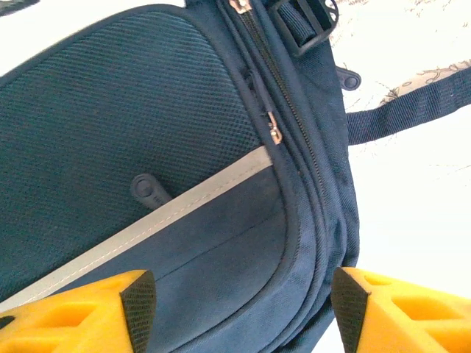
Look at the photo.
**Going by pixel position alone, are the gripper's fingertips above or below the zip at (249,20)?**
below

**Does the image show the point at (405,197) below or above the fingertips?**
above

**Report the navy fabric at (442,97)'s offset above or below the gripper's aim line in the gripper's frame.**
up 0.036 m

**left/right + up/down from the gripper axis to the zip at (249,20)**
right 0.004 m, up 0.081 m

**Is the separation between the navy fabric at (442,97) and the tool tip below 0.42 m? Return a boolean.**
true

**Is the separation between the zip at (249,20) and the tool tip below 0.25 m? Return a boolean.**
true

